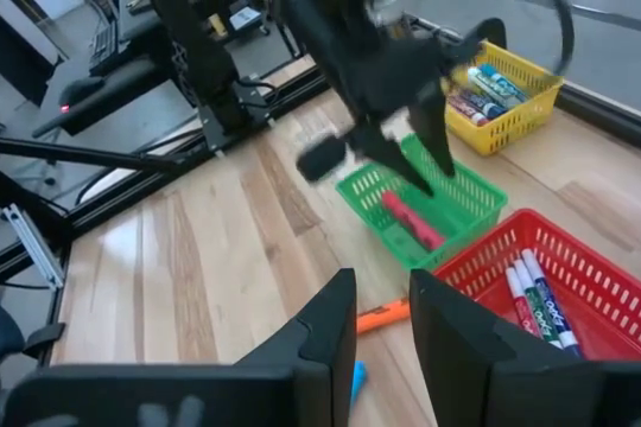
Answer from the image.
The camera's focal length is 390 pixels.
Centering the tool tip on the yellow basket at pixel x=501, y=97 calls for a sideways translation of 17.9 centimeters to the right.
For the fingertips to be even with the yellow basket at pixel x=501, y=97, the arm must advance 39.4 centimeters.
